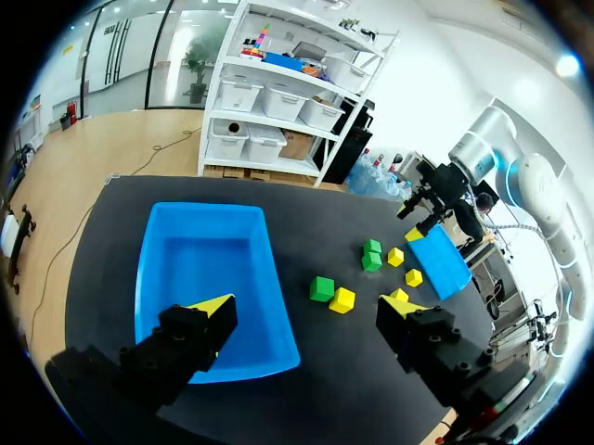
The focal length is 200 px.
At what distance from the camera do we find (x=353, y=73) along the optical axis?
43.65 inches

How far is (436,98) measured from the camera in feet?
6.027

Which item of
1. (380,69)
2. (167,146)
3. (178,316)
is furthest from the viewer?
(167,146)

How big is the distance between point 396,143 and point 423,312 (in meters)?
2.831

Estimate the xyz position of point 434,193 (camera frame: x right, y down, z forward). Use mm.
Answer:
(262, -68, 333)

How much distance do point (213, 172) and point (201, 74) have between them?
1736 millimetres

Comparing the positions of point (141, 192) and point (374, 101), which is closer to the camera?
point (141, 192)

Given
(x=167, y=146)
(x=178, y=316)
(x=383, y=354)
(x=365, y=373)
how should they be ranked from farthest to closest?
(x=167, y=146) > (x=383, y=354) > (x=365, y=373) > (x=178, y=316)

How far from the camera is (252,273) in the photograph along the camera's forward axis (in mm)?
289

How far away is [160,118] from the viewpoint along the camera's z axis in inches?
66.58

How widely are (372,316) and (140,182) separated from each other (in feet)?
1.780

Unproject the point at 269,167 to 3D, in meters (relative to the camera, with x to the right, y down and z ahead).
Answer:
(-0.304, -0.494, 1.556)

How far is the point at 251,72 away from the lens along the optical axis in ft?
4.142

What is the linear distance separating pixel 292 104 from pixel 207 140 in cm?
69.2

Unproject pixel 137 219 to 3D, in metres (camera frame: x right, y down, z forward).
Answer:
(-0.298, -0.013, 0.251)

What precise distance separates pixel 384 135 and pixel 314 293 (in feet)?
8.238

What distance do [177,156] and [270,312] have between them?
177.5 cm

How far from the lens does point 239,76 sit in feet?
3.911

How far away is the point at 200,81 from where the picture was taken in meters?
1.794

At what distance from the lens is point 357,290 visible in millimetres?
349

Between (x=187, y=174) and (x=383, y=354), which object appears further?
(x=187, y=174)

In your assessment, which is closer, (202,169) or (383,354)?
(383,354)

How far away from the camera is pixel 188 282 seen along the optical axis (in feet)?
0.771
